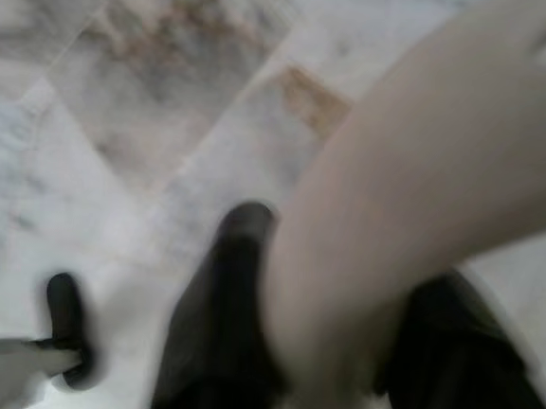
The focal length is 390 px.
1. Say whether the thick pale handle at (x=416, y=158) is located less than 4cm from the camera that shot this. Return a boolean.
false
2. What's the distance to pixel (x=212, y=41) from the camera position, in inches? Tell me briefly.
In this image, the depth of pixel (x=212, y=41) is roughly 26.6in.
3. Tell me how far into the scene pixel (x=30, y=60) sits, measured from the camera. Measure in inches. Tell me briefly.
The camera is separated from pixel (x=30, y=60) by 26.4in.
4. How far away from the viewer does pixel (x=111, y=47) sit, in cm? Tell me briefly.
Pixel (x=111, y=47) has a depth from the camera of 67.2cm.
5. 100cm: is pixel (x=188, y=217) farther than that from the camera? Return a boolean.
false
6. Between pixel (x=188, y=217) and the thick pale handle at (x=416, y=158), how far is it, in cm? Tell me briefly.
The segment joining the thick pale handle at (x=416, y=158) and pixel (x=188, y=217) has a length of 60.9cm.
